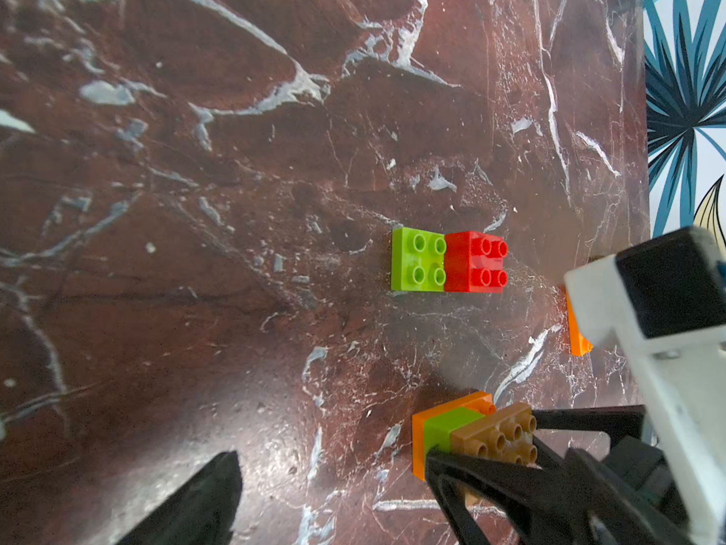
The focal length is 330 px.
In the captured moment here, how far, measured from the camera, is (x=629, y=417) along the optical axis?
15.6 centimetres

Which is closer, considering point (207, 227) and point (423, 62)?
point (207, 227)

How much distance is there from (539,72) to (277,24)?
24.1 centimetres

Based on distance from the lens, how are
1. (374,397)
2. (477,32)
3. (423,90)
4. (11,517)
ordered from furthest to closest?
(477,32), (423,90), (374,397), (11,517)

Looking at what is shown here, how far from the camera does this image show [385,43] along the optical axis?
0.602 feet

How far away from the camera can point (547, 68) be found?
0.287 metres

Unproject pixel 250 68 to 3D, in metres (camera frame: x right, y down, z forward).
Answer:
(-0.046, -0.079, 0.144)

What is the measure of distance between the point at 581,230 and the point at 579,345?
0.111 metres

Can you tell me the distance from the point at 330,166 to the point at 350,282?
54 millimetres

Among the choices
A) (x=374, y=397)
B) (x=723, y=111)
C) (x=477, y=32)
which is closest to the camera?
(x=374, y=397)

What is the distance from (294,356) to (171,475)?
0.056 m

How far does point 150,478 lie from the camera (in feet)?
0.398

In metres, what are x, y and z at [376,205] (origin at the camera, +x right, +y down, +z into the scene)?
(0.008, -0.033, 0.178)

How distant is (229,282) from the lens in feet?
0.450

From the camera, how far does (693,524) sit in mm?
96

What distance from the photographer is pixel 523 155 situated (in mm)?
261

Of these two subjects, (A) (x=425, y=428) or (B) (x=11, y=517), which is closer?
(B) (x=11, y=517)

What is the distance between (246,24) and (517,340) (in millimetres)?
247

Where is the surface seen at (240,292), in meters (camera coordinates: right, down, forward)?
(-0.048, 0.008, 0.139)

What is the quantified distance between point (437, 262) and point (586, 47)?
0.337 m

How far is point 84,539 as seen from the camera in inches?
4.42

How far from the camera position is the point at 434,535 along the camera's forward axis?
7.65 inches
